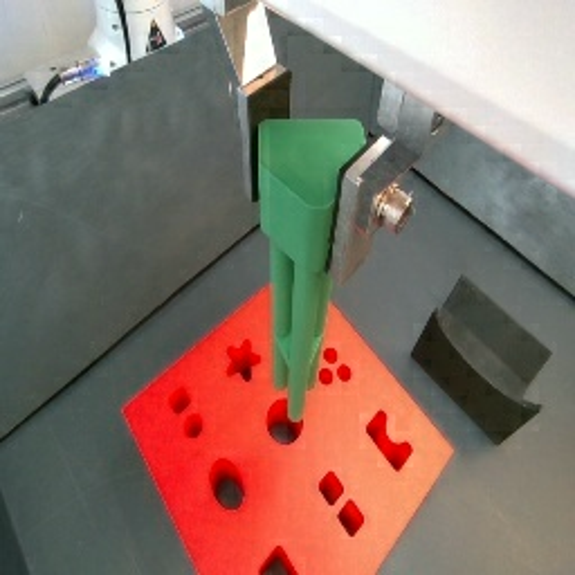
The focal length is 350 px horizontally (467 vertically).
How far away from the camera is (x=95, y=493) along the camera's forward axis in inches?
13.78

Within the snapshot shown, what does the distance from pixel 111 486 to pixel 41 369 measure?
12.1 cm

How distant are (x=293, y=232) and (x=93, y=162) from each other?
0.30 metres

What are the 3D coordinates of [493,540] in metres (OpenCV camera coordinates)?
(0.213, 0.189, 0.350)

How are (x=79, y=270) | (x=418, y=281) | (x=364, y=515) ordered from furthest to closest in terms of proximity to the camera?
(x=418, y=281) > (x=79, y=270) > (x=364, y=515)

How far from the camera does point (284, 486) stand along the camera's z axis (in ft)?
1.03

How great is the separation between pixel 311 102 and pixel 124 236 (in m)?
0.32

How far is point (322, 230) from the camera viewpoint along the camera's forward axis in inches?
5.06

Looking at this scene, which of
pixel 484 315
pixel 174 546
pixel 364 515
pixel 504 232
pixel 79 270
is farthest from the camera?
pixel 504 232

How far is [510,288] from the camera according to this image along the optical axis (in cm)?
49.8

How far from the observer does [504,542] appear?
34.9 centimetres

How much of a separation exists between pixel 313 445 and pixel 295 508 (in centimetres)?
4.6

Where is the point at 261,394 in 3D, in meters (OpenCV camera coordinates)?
(-0.019, 0.079, 0.354)

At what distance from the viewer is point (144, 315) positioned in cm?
44.1

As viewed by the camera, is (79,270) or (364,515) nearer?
(364,515)

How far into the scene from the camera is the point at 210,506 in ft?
1.00

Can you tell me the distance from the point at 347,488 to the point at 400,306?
22.2 centimetres

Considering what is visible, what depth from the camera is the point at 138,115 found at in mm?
374

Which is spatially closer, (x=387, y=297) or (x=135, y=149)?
(x=135, y=149)

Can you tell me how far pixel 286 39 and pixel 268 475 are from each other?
428mm

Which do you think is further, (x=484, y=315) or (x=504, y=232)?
(x=504, y=232)

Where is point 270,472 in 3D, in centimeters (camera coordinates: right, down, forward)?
(-0.9, 12.5, 32.0)

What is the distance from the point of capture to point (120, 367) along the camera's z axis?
41.3 cm
